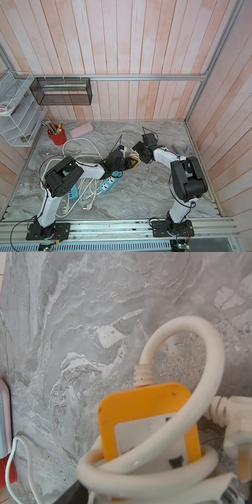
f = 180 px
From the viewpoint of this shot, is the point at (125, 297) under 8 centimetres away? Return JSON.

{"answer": false}

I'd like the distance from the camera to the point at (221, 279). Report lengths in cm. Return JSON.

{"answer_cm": 10.0}

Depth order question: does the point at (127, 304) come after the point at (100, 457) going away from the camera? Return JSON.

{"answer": true}

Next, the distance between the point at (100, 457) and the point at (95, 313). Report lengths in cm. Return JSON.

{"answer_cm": 14.2}

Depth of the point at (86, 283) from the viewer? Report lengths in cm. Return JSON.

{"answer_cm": 19.6}

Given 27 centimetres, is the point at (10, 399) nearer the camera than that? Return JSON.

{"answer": false}

